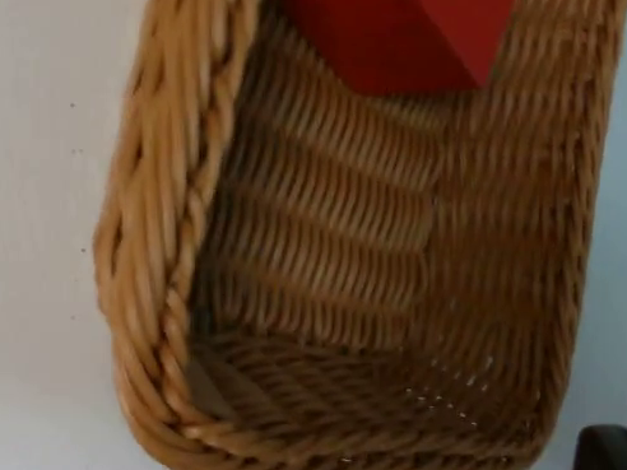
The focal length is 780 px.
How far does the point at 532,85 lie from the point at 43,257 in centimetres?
19.5

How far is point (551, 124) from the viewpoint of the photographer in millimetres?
303

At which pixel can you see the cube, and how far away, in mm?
(405, 0), 227 mm

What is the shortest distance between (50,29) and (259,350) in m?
0.111

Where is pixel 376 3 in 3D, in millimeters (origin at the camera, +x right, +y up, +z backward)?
(19, 68, -232)

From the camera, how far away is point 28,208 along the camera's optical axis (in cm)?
21.3

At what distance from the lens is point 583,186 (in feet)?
0.967

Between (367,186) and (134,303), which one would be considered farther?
(367,186)

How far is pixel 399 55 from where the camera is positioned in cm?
25.3

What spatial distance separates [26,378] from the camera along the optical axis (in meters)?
0.215

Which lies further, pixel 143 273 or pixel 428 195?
pixel 428 195

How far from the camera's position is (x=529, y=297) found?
11.57 inches

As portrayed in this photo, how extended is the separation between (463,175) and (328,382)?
113 mm

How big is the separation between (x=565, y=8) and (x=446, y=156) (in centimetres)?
7.2

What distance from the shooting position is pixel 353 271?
0.937 feet

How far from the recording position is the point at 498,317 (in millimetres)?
297

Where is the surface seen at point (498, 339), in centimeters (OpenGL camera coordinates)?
(7.1, -4.0, -29.4)

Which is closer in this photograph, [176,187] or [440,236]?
[176,187]
